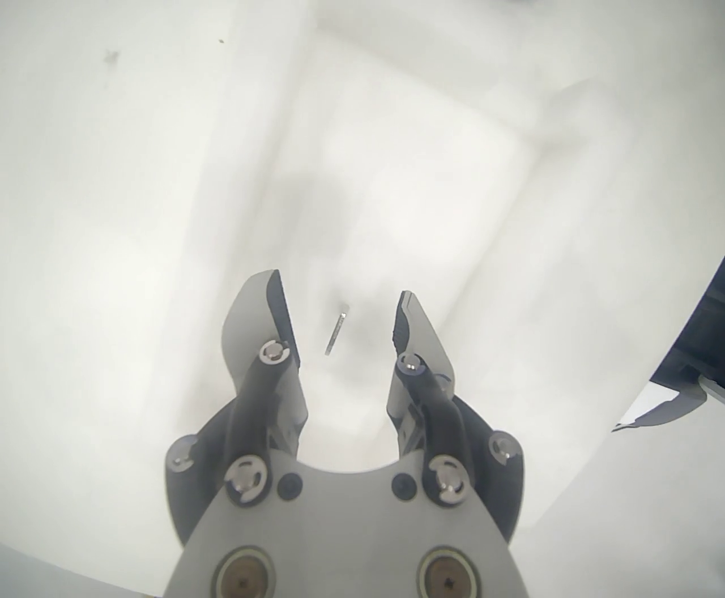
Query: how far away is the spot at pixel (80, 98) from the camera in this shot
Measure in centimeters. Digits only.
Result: 13.5
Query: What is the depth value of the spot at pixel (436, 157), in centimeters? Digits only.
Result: 15.0
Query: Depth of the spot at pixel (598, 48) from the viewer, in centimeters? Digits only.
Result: 13.2
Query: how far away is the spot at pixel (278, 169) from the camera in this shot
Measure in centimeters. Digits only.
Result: 14.8
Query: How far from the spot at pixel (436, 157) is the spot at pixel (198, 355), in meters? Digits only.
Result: 0.200
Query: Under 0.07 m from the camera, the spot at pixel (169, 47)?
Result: No
